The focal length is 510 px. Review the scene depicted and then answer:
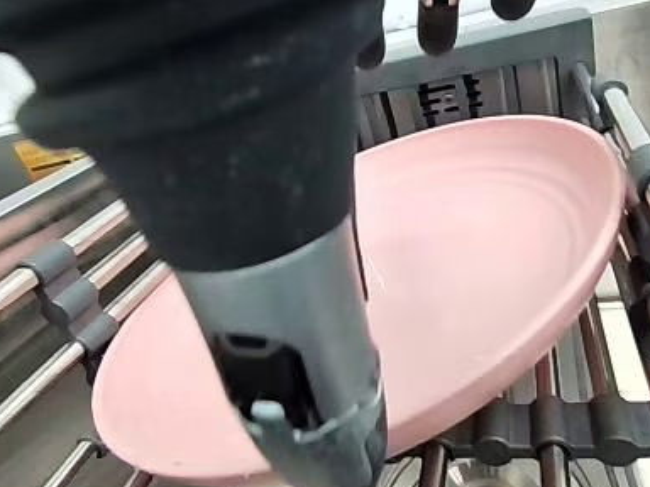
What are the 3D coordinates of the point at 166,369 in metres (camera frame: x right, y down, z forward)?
(-0.062, 0.049, 0.210)

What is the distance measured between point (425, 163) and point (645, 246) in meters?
0.14

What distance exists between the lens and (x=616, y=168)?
0.16 metres

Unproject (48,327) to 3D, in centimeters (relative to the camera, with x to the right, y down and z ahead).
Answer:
(-12.5, 3.8, 24.5)

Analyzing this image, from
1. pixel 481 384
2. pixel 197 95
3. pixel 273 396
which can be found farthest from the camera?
pixel 481 384

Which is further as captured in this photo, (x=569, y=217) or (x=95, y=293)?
(x=95, y=293)

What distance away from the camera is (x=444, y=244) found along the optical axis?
22.2cm

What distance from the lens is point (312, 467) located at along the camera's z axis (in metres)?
0.08

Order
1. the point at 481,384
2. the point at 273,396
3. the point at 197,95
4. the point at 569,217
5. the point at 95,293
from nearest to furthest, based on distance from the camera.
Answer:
1. the point at 197,95
2. the point at 273,396
3. the point at 481,384
4. the point at 569,217
5. the point at 95,293

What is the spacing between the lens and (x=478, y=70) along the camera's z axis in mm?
312

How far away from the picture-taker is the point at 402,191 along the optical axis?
268 mm

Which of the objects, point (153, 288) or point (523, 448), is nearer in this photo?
point (523, 448)

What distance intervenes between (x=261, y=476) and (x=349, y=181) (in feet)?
0.26

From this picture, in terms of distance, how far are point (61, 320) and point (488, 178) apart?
0.20m

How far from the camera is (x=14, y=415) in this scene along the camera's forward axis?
7.46 inches

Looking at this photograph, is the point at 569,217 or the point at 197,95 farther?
the point at 569,217

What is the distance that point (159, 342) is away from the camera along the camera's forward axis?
229 millimetres

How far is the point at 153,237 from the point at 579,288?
103 millimetres

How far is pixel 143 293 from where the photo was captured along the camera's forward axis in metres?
0.26

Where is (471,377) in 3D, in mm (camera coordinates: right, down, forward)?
(33, 30, 115)

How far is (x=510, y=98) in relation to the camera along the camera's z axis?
31.0 cm

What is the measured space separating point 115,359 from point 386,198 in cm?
14.8

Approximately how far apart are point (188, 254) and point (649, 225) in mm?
142
